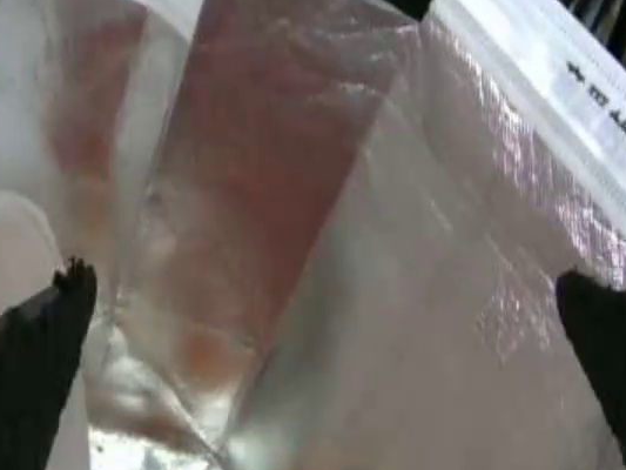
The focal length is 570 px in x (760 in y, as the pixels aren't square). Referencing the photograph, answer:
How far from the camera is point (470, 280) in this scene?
0.260m

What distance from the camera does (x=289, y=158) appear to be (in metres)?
0.285

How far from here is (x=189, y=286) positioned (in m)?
0.333

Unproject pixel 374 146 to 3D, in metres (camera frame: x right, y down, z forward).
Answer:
(0.029, -0.032, 0.284)

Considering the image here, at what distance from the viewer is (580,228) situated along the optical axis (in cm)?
23.2

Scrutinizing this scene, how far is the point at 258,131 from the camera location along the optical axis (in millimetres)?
272

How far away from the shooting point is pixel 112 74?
24.4 cm

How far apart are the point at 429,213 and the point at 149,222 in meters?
0.144

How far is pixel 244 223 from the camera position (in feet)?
1.011

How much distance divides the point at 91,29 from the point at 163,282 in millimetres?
132

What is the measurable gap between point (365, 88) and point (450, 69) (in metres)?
0.038

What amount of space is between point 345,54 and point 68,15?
11.5cm

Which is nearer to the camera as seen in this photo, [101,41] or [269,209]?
[101,41]

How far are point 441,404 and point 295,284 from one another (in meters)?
0.109

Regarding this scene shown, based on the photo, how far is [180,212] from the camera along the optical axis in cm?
29.7

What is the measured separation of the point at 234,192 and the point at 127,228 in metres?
0.061

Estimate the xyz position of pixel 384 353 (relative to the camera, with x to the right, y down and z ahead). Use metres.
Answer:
(0.036, 0.045, 0.291)

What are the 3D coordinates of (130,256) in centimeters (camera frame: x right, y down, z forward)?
(-10.3, 0.9, 31.7)

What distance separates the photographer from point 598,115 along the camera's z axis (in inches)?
8.90
